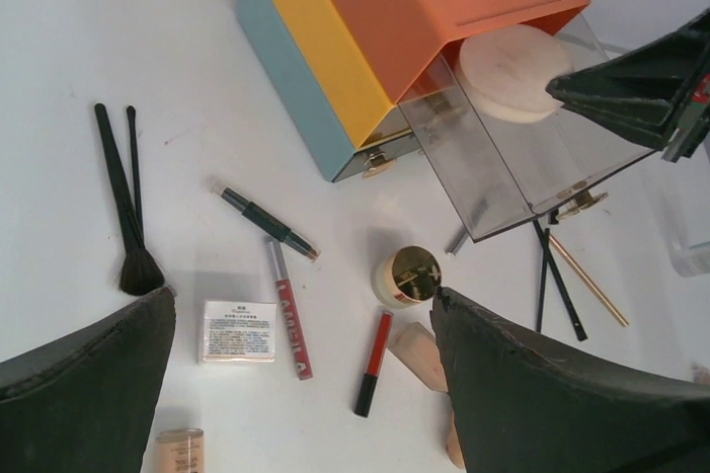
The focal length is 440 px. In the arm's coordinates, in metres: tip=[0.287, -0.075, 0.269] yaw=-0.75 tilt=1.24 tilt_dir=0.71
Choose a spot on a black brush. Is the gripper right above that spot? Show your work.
Black brush: pixel (142, 278)
Spot straight below the gripper: (226, 354)
Gap right in the picture ≈ -0.070 m
Gap up in the picture ≈ 0.065 m
Picture right, in the arm's axes = (cos(yaw), sin(yaw)) = (cos(-0.75), sin(-0.75)) = (0.732, -0.682)
Picture up, in the arm's axes = (-sin(yaw), cos(yaw)) = (0.682, 0.732)
Move = gap right * picture right + gap up * picture up = -0.070 * (0.732, -0.682) + 0.065 * (0.682, 0.732) = (-0.007, 0.095) m
Target = tip + move = (0.287, -0.075) + (-0.007, 0.095) = (0.280, 0.020) m
Length of the move = sqrt((-0.007)^2 + 0.095^2) = 0.095 m
Lined up (within 0.02 m)? 0.095 >= 0.02, so no
